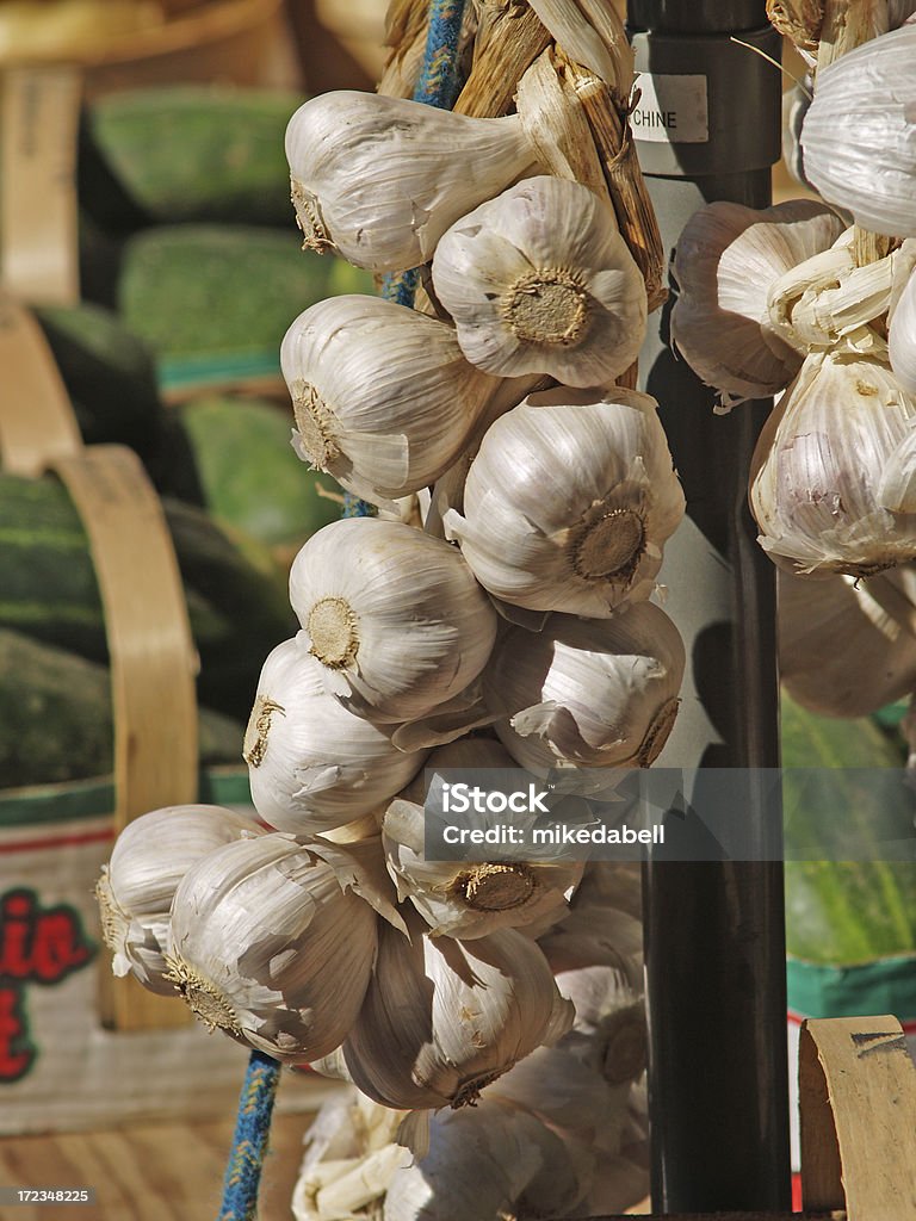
Depth estimate for the white label on pipe, please. Answer in inches.
Answer: About 25.6 in
